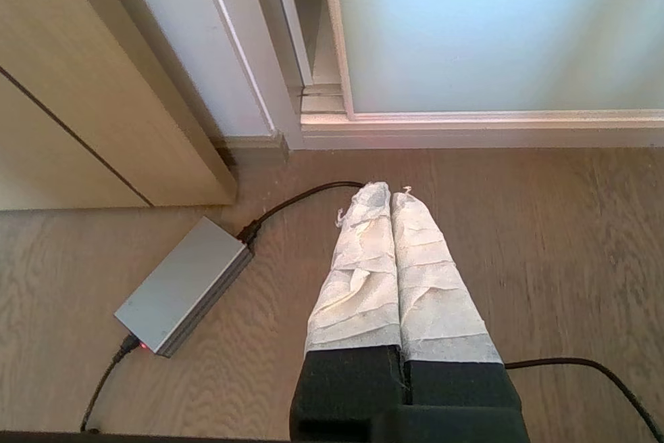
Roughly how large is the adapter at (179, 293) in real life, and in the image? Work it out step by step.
Actual span ≈ 20.5 cm
Edges: (139, 338), (231, 236)
Span in pixels = sqrt((231 - 139)^2 + (338 - 236)^2) = 137 px
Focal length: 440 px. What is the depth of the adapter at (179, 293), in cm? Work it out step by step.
Distance = focal length * actual span / span in pixels = 440 * 20.5 / 137 = 65.8 cm
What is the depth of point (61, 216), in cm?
83.2
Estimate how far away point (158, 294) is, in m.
0.686
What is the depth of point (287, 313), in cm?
71.7
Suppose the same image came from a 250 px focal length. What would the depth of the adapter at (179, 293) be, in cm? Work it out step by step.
Distance = focal length * actual span / span in pixels = 250 * 20.5 / 137 = 37.4 cm
